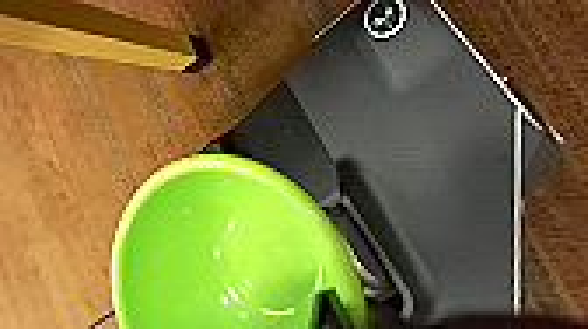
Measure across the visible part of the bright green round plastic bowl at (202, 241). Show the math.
Physical size ≈ 10.1 cm
Edge pixels: (117, 241), (337, 241)
Size in the image = 337 - 117 = 220 px
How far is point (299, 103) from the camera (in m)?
0.538
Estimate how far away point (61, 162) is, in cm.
146.1
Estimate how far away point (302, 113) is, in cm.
53.2
